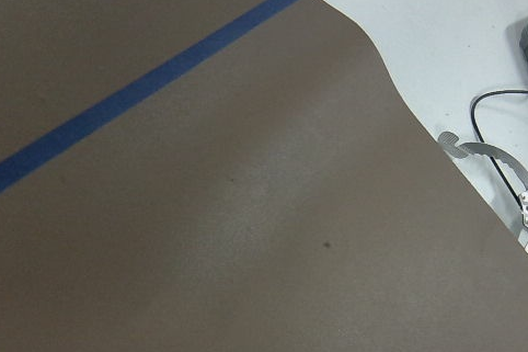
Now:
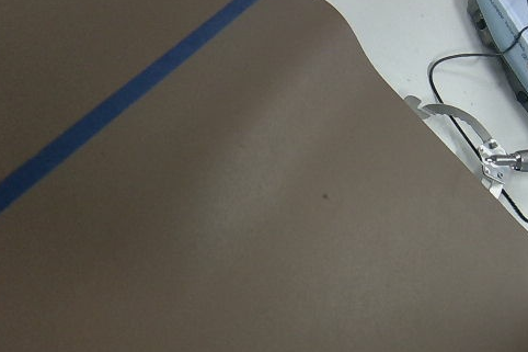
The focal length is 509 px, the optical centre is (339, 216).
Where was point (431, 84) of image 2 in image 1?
[472, 121]
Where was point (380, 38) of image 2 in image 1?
[420, 67]
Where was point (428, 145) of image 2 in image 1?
[458, 192]
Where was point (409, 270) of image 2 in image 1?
[419, 340]
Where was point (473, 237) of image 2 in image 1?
[502, 304]
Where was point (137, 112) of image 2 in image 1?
[111, 132]
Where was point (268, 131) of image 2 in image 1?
[268, 164]
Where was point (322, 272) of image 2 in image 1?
[312, 337]
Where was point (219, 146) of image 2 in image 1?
[205, 178]
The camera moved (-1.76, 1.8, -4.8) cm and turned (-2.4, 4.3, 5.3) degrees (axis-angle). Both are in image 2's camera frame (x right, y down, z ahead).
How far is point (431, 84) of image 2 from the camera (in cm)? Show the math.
Match in image 1: (472, 121)
Lens distortion: small
With the camera's turn undone = (472, 121) rotated by (2.4, -4.3, -5.3) degrees = (423, 90)
Parallax in x = 423 - 431 = -8 px, too small to triangulate
Depth ~ 58.8 cm
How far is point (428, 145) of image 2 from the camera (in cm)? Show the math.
Match in image 1: (458, 192)
Lens distortion: small
With the camera's turn undone = (458, 192) rotated by (2.4, -4.3, -5.3) degrees = (415, 162)
Parallax in y = 162 - 145 = 17 px
Pixels from centre = 162 - 216 = -54 px
Depth = (focal length * move down - pixels from centre * move ahead) / parallax = (509 * 1.8 - (-54) * (-4.8)) / 17 = (916.2 - 259.2) / 17 = 657 / 17 = 38.6 cm
